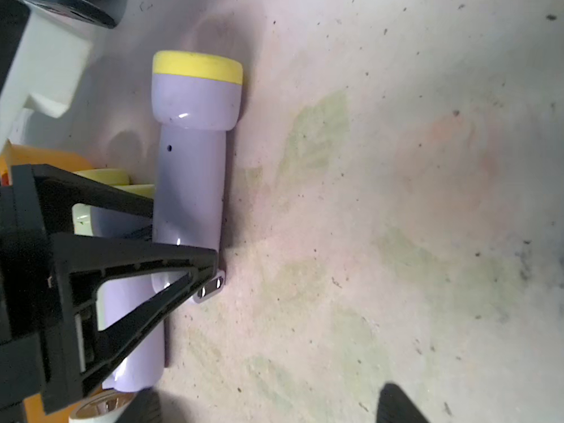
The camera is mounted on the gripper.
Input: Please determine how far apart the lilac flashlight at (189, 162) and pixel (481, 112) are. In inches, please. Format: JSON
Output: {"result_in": 5.2}
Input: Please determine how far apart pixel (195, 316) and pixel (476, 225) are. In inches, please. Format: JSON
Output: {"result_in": 6.7}
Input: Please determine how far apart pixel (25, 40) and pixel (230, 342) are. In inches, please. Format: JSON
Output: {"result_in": 6.8}
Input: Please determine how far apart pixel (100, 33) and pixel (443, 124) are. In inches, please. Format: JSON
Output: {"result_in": 11.8}
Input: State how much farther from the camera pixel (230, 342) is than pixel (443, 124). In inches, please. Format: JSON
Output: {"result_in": 3.1}
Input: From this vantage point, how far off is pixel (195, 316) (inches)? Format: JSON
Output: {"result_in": 9.6}
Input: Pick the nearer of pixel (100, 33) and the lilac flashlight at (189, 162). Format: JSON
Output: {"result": "lilac flashlight at (189, 162)"}
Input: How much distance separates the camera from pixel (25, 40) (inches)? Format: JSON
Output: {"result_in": 4.2}
